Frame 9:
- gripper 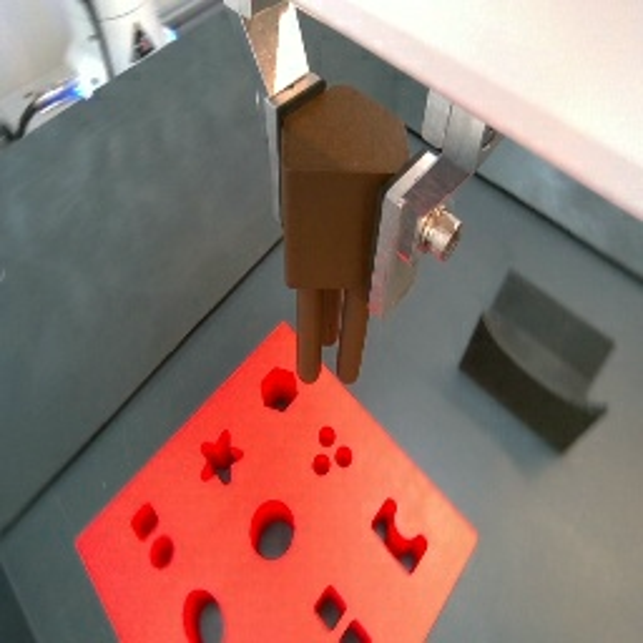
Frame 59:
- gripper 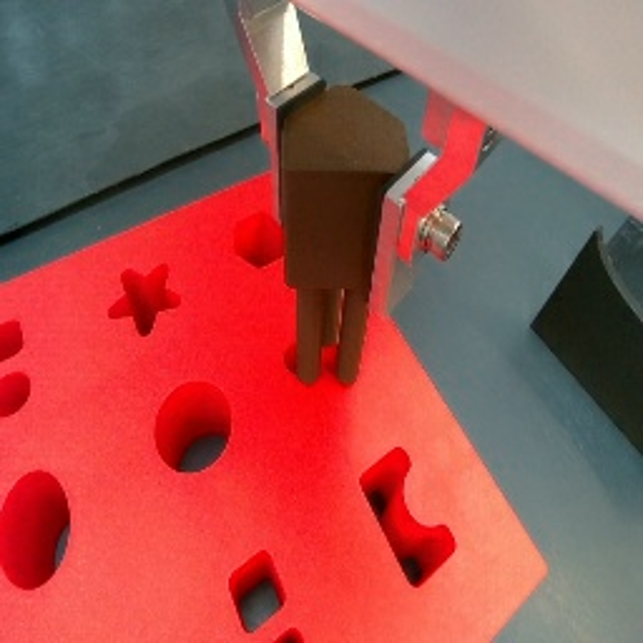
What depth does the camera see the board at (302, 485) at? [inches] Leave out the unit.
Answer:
6.9
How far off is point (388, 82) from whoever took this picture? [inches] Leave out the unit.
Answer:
16.6
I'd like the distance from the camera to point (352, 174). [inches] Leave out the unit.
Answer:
4.6
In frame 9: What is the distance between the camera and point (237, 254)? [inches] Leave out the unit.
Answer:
18.8
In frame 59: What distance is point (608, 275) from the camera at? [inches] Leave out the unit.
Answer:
9.1
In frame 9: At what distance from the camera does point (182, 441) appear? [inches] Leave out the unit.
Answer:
13.6
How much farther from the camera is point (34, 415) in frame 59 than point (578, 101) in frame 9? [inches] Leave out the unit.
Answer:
4.6
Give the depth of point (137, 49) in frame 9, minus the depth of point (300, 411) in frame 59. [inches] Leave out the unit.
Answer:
12.7
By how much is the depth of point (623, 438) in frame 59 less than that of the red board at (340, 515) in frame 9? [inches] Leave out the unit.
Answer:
2.5
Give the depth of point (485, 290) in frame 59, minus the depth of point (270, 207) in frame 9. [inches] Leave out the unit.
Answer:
-7.9
